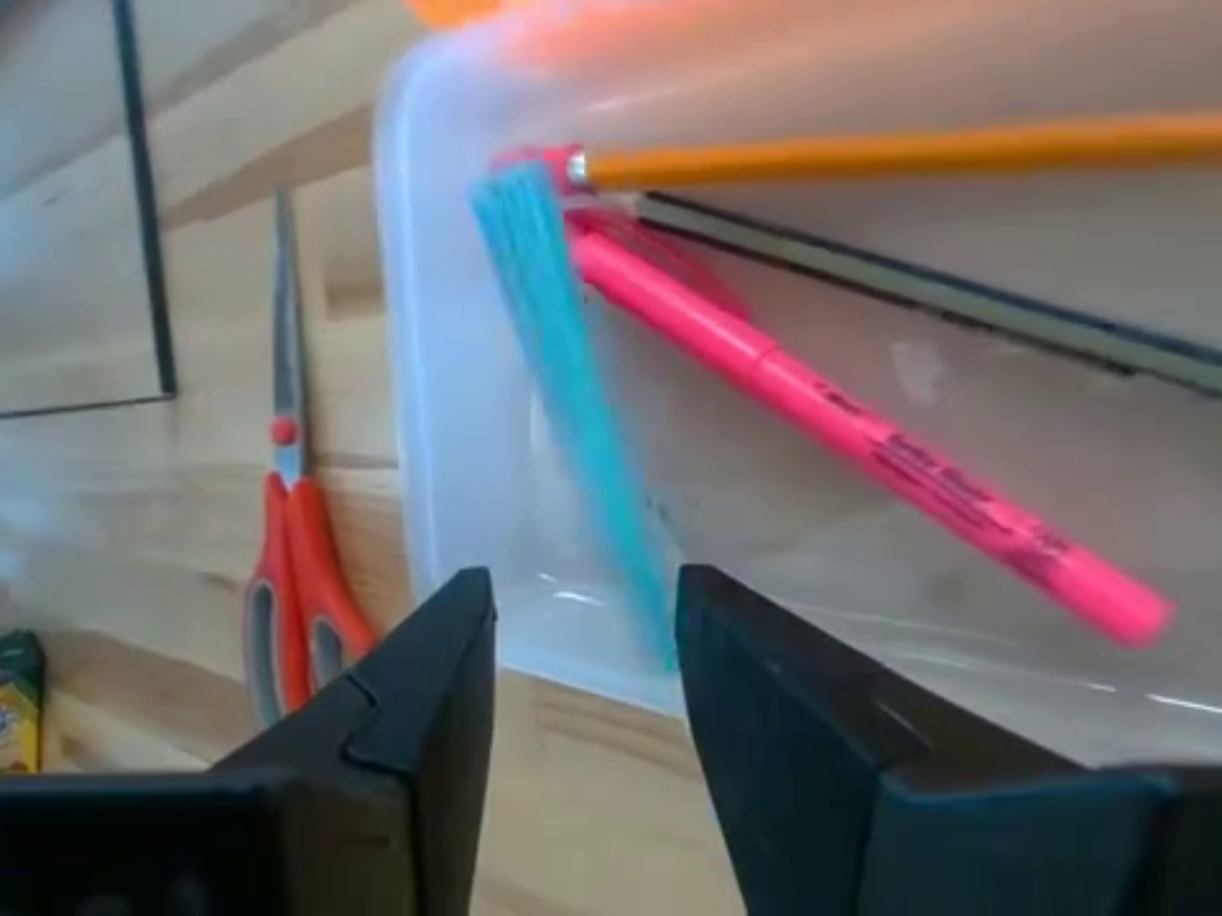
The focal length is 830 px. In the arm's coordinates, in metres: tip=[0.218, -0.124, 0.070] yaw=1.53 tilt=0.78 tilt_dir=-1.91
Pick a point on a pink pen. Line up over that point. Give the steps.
Pink pen: at (861, 445)
Where the gripper would land: (842, 511)
Offset right in the image ≈ 0.010 m
Offset up in the image ≈ 0.015 m
Image right, in the arm's axes = (cos(yaw), sin(yaw)) = (cos(1.53), sin(1.53)) = (0.041, 0.999)
Image up, in the arm's axes = (-sin(yaw), cos(yaw)) = (-0.999, 0.041)
Move = offset right × image right + offset up × image up = 0.010 × (0.041, 0.999) + 0.015 × (-0.999, 0.041) = (-0.015, 0.011) m
Goal = tip + move = (0.218, -0.124) + (-0.015, 0.011) = (0.203, -0.113) m
Distance to move = √((-0.015)² + 0.011²) = 0.019 m
Lined up before the move (within 0.02 m)? 0.019 < 0.02, so yes
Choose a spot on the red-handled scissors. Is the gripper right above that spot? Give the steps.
Red-handled scissors: at (294, 560)
Where the gripper would land: (842, 511)
Offset right in the image ≈ -0.178 m
Offset up in the image ≈ -0.042 m
Image right, in the arm's axes = (cos(yaw), sin(yaw)) = (cos(1.53), sin(1.53)) = (0.041, 0.999)
Image up, in the arm's axes = (-sin(yaw), cos(yaw)) = (-0.999, 0.041)
Move = offset right × image right + offset up × image up = -0.178 × (0.041, 0.999) + (-0.042) × (-0.999, 0.041) = (0.035, -0.180) m
Goal = tip + move = (0.218, -0.124) + (0.035, -0.180) = (0.253, -0.304) m
Distance to move = √(0.035² + (-0.180)²) = 0.183 m
Lined up (within 0.02 m)? 0.183 ≥ 0.02, so no
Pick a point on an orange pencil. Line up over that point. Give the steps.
Orange pencil: at (912, 151)
Where the gripper would land: (842, 511)
Offset right in the image ≈ 0.010 m
Offset up in the image ≈ 0.066 m
Image right, in the arm's axes = (cos(yaw), sin(yaw)) = (cos(1.53), sin(1.53)) = (0.041, 0.999)
Image up, in the arm's axes = (-sin(yaw), cos(yaw)) = (-0.999, 0.041)
Move = offset right × image right + offset up × image up = 0.010 × (0.041, 0.999) + 0.066 × (-0.999, 0.041) = (-0.066, 0.013) m
Goal = tip + move = (0.218, -0.124) + (-0.066, 0.013) = (0.152, -0.111) m
Distance to move = √((-0.066)² + 0.013²) = 0.067 m
Lined up before the move (within 0.02 m)? 0.067 ≥ 0.02, so no
